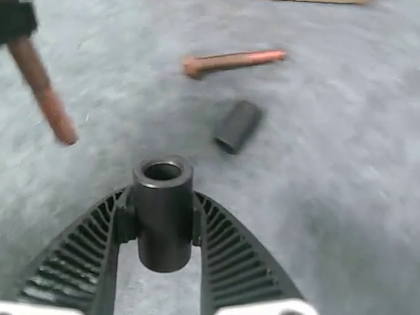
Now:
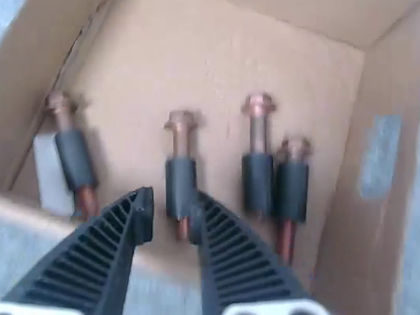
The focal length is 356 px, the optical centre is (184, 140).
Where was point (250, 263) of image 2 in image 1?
on the gripper
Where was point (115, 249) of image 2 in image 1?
on the gripper
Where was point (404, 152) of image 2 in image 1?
out of view
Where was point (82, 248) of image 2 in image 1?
on the gripper
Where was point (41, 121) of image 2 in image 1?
out of view
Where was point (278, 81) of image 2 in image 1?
out of view
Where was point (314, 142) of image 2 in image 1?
out of view
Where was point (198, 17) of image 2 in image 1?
out of view
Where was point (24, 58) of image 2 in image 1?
out of view
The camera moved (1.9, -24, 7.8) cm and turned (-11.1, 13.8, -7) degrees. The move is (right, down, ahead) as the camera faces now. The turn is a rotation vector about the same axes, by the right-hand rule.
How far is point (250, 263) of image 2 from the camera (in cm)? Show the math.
Match in image 1: it moves with the camera, so can't triangulate
Depth ≈ 9.1 cm
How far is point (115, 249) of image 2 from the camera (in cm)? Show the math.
Match in image 1: it moves with the camera, so can't triangulate
Depth ≈ 10.1 cm
